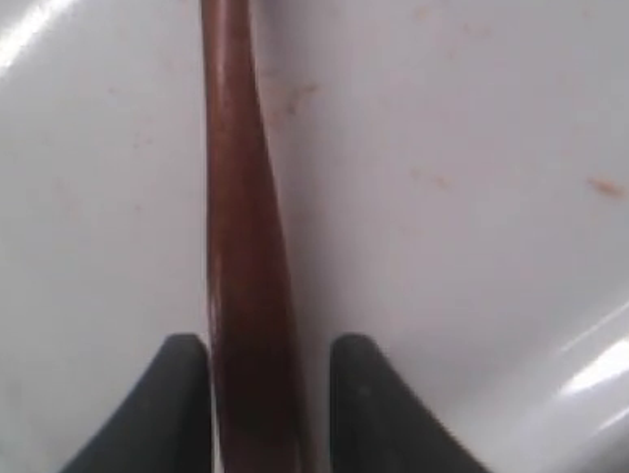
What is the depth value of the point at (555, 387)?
Close to 13.5 cm.
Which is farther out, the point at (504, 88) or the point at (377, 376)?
The point at (504, 88) is farther.
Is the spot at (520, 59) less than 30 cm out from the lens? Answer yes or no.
Yes
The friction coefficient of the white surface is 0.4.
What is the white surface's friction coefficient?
It is 0.4
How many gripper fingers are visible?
Two fingers
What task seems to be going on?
The gripper seems to be grasping or holding a long brown object over a white surface.
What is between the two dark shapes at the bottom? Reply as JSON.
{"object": "long, smooth, reddish-brown handle-like object"}
